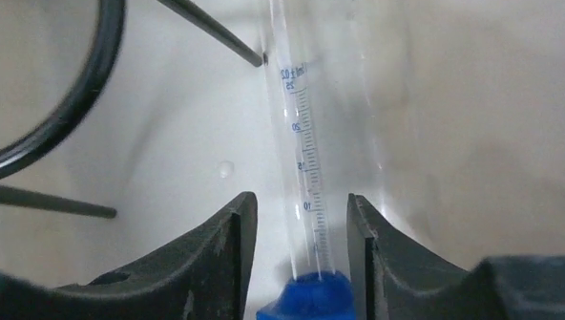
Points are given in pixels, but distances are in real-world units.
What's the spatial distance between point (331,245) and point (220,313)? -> 9.8 centimeters
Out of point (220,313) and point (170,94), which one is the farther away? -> point (170,94)
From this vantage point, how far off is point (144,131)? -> 21.7 centimeters
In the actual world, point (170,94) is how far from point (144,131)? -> 2.3 centimeters
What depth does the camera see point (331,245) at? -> 19.9 centimeters
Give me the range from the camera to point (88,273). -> 21.8 centimeters
